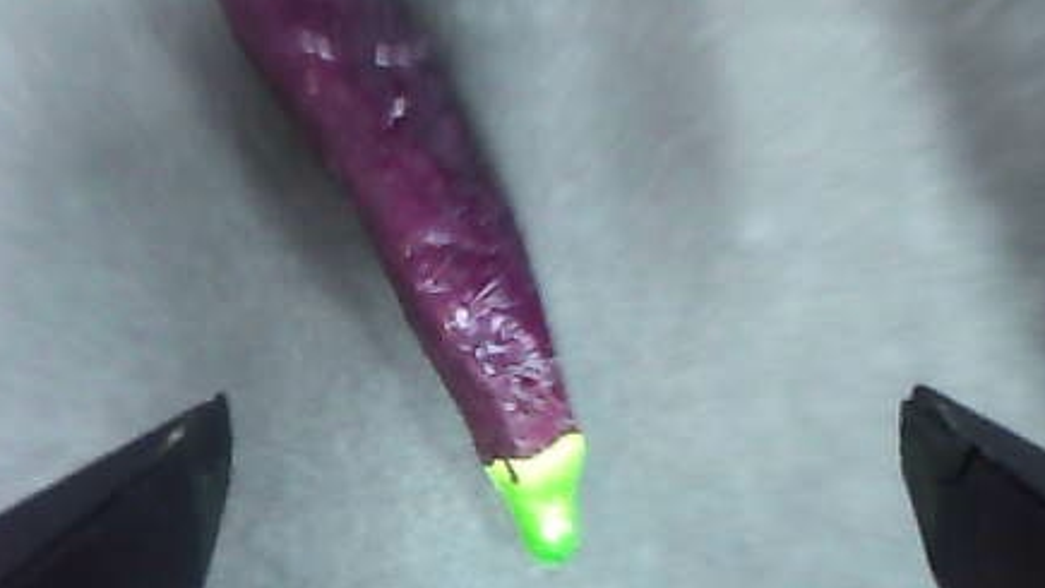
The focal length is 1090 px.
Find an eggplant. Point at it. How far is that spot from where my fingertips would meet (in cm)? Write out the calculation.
Where the fingertips would meet: pixel (570, 428), depth ≈ 13.3 cm
Eggplant: pixel (404, 193), depth ≈ 24.8 cm
Ahead = object depth − fingertip depth = 24.8 − 13.3 = 11.5 cm
Right of the fingertips ≈ -3.8 cm
Down from the fingertips ≈ -3.0 cm
Straight-line distance = √(ahead² + right² + down²) = √(11.5² + (-3.8)² + (-3.0)²) = 12.5 cm
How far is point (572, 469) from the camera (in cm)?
25.7
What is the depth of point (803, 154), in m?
0.32
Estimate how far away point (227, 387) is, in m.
0.27
